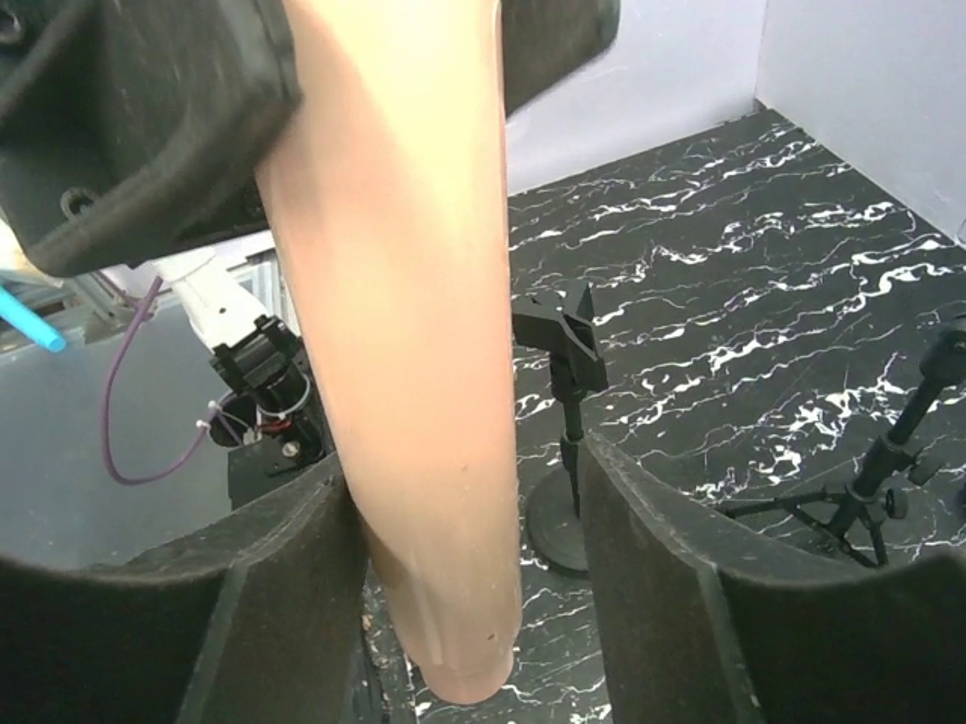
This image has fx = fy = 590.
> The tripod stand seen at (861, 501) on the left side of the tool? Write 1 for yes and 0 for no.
0
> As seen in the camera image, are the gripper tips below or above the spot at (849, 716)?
above
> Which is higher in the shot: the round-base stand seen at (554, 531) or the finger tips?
the finger tips
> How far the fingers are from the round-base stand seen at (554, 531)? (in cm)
41.0
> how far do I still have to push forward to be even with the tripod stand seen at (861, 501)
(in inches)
4.5
